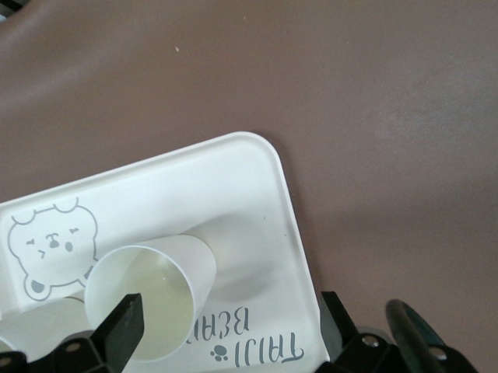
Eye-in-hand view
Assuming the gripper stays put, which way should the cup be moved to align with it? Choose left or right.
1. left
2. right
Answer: 2. right
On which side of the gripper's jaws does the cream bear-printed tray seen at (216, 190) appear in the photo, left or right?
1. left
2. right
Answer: 1. left
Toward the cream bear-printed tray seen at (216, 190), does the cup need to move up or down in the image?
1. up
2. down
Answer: 1. up
